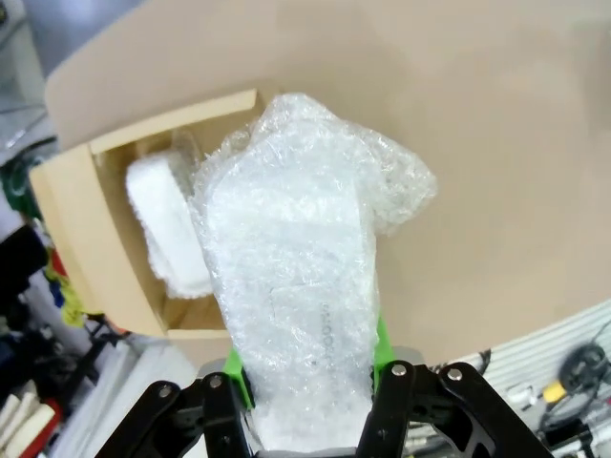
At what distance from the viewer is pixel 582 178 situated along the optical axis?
13.19 inches

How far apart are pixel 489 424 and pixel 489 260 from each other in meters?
0.369

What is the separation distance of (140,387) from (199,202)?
1699 millimetres

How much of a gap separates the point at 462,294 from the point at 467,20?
0.331m

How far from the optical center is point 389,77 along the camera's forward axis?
321 mm

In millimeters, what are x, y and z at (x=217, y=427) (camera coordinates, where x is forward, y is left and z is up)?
(83, 25, -53)

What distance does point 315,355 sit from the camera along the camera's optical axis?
11.2 centimetres

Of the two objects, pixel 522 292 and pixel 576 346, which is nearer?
pixel 522 292

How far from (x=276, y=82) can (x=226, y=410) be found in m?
0.321

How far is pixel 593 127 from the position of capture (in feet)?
1.005

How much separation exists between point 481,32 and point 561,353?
0.725m

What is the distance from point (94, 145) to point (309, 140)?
28.9 cm

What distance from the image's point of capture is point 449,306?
16.93 inches

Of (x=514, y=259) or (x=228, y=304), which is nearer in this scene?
(x=228, y=304)

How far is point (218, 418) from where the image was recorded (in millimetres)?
86

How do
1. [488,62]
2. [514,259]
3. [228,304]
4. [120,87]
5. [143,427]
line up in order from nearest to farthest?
[143,427] < [228,304] < [488,62] < [120,87] < [514,259]

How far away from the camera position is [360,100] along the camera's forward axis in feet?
1.097

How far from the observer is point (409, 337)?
1.499 feet

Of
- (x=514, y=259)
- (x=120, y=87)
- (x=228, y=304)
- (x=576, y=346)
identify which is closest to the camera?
(x=228, y=304)

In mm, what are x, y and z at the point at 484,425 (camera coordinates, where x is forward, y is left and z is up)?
(74, -47, -51)

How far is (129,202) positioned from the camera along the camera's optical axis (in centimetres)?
34.2

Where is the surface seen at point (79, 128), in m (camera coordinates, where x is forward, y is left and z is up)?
(0.371, 0.299, 0.139)
